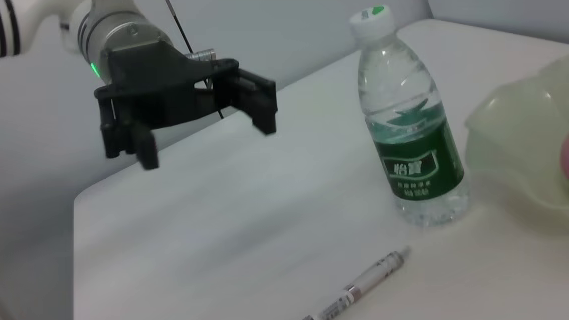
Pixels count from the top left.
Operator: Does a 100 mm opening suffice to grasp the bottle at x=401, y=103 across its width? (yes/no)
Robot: yes
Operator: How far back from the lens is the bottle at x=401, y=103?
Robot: 447 mm
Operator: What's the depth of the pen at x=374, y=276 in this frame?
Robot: 448 mm
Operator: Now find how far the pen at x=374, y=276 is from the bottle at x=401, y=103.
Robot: 129 mm
